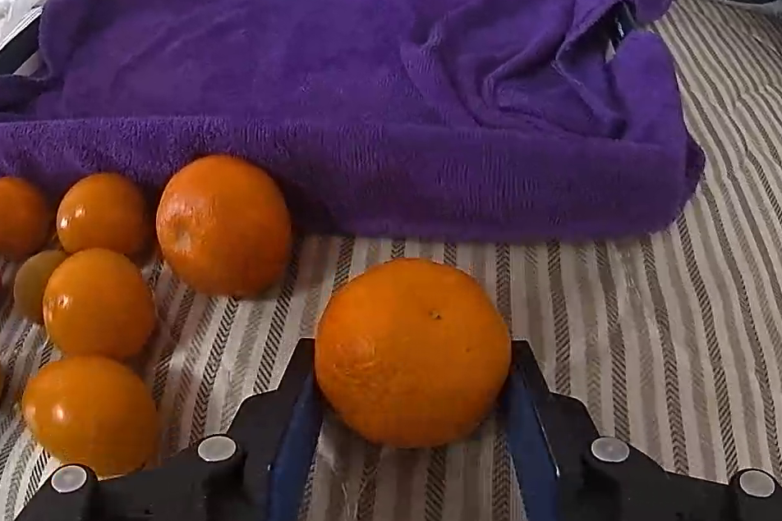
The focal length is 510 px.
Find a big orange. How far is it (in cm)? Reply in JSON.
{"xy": [411, 364], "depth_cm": 9.6}
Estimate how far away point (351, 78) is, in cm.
20.3
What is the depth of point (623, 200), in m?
0.134
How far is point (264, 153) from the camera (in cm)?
13.7
